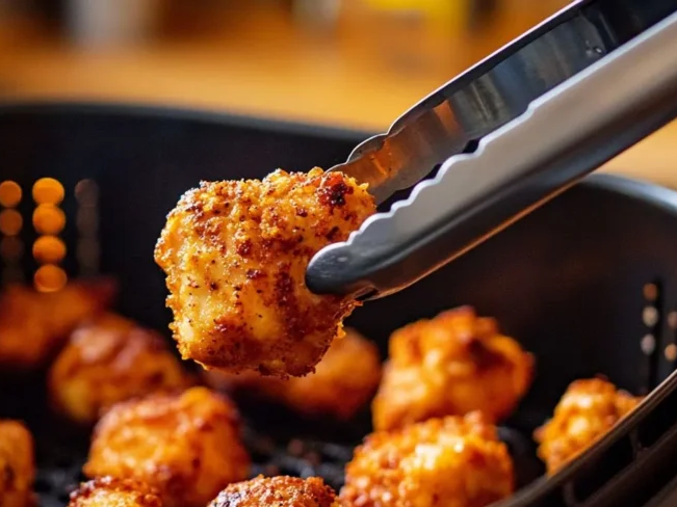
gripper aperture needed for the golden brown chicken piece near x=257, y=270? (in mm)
Close to 45 millimeters.
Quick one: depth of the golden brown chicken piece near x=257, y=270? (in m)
That's 0.419 meters.
